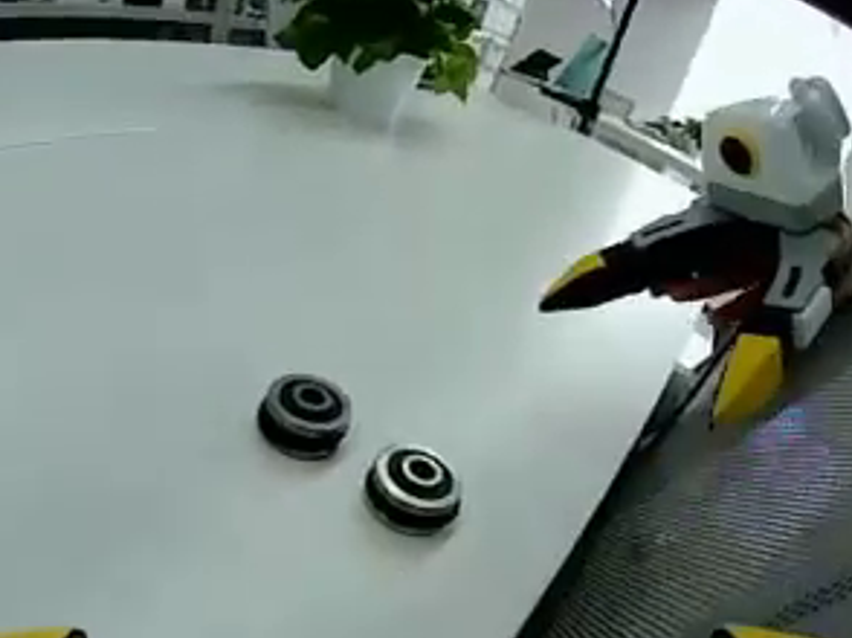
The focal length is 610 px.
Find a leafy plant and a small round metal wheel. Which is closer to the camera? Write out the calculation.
Leafy plant: pixel (372, 7), depth ≈ 81.2 cm
Small round metal wheel: pixel (412, 491), depth ≈ 26.6 cm
Depths: 26.6 < 81.2
Closer: small round metal wheel
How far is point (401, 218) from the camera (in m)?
0.603
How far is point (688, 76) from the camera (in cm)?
473.4
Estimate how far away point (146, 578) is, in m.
0.201
